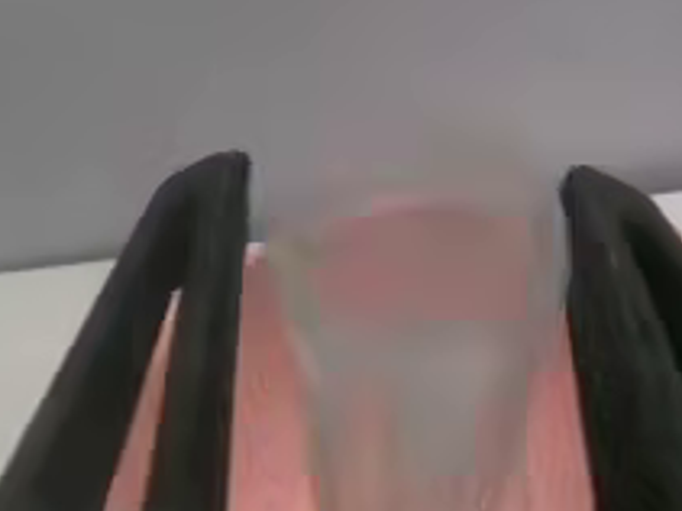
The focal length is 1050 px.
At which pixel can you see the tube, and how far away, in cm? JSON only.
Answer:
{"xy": [399, 425], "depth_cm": 25.2}

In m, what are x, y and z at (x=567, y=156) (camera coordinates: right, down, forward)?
(0.073, -0.032, 0.340)

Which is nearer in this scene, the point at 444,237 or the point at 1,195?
the point at 444,237

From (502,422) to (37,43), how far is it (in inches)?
6.15

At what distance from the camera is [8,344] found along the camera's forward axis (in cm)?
31.9

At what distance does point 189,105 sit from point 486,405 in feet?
0.404

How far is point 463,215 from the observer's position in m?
0.251

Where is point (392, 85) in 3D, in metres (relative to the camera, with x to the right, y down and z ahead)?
(0.015, -0.050, 0.308)

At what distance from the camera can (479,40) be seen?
0.301 meters

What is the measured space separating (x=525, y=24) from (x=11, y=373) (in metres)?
0.182

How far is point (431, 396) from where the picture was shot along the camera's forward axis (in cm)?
25.2

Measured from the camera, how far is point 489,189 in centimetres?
34.5

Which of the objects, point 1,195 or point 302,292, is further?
point 1,195

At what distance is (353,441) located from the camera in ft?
0.822

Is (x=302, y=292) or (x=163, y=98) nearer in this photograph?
(x=302, y=292)

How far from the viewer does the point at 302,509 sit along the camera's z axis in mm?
245

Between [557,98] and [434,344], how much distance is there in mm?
105

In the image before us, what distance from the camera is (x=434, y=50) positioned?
0.988 ft
